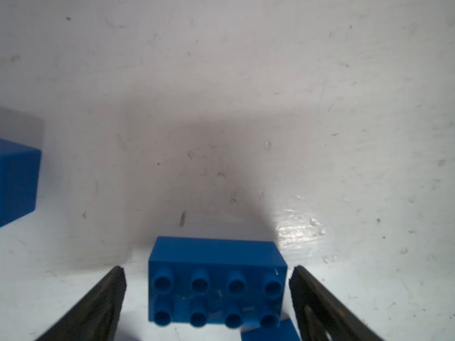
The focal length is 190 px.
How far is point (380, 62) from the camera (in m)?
0.09
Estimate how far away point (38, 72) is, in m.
0.09
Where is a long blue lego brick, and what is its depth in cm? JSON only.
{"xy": [216, 283], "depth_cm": 8.7}
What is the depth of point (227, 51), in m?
0.09
